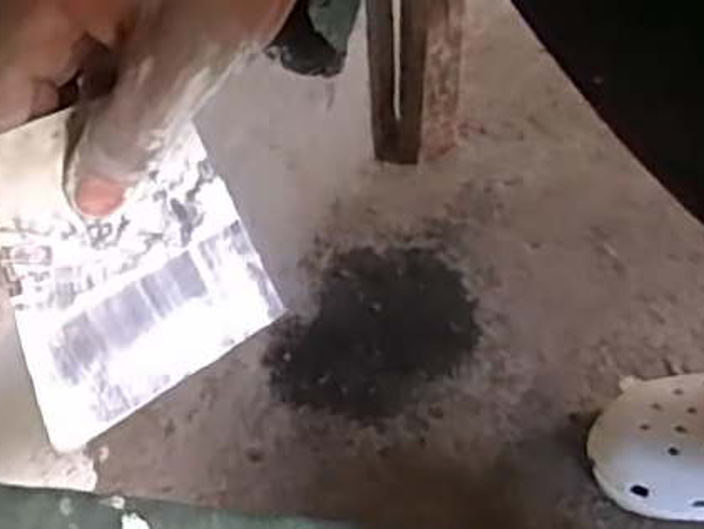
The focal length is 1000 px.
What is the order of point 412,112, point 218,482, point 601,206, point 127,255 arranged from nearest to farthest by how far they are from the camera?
point 127,255 < point 218,482 < point 601,206 < point 412,112

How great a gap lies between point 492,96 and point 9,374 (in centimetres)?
70.4

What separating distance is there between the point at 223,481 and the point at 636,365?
1.077ft

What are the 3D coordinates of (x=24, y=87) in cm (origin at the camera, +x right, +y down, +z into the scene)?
(-9.7, -5.2, 29.2)

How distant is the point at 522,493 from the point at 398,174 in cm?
41.5

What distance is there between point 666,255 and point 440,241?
0.649 feet

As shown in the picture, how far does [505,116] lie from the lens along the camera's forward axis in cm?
107.6

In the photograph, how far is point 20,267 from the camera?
0.302 m

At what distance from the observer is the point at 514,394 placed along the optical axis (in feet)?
2.479

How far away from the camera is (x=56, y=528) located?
0.241 metres

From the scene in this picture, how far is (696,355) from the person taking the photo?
0.780 m

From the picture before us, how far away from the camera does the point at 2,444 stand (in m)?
0.574

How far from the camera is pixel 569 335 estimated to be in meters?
0.806

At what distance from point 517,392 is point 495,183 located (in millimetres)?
285

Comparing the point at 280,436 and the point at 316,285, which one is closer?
the point at 280,436

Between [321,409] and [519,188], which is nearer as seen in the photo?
[321,409]

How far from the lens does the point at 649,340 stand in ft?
2.622

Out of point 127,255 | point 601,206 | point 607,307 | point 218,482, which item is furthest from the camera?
point 601,206

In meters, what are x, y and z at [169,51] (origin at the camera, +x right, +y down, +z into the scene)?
(-0.052, -0.061, 0.283)

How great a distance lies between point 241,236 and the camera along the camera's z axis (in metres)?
0.359

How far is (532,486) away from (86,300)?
437mm

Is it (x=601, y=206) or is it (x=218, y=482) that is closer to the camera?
(x=218, y=482)

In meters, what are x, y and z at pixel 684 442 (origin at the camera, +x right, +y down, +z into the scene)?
(0.215, 0.115, 0.648)
